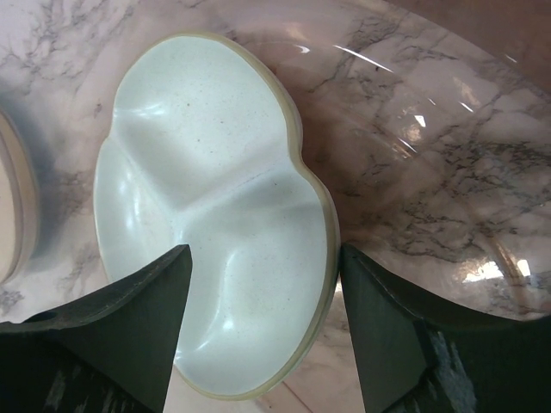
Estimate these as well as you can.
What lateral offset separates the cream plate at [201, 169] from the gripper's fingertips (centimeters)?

My estimate is 4.1 cm left.

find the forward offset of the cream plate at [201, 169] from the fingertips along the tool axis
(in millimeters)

74 mm.

